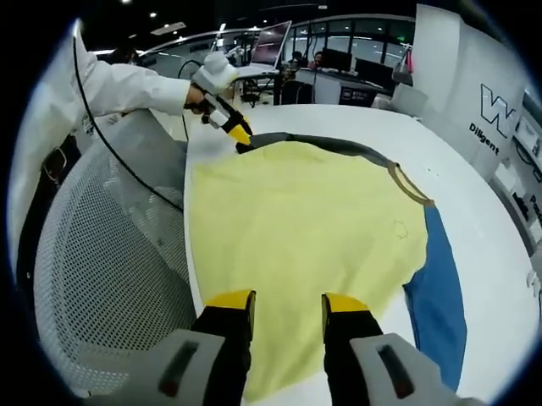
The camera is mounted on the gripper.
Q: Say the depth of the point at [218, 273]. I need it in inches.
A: ~7.3 inches
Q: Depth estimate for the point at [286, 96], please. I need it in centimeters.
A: ~226.0 centimeters
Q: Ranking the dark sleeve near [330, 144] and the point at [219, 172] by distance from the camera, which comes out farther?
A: the dark sleeve near [330, 144]
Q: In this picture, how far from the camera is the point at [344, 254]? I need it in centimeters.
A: ~20.6 centimeters
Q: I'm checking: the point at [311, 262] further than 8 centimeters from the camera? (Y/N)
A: Y
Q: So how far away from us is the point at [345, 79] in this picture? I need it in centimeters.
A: ~163.2 centimeters
